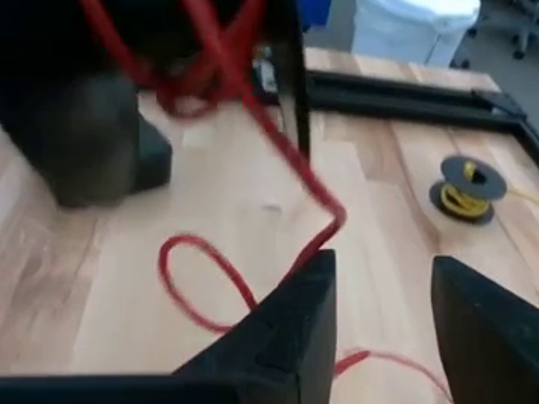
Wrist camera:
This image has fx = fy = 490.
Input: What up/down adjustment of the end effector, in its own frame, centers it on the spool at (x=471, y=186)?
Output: Down 0.105 meters.
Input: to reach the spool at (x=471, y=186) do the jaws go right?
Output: Yes.
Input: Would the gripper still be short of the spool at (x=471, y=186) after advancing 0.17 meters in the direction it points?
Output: Yes.
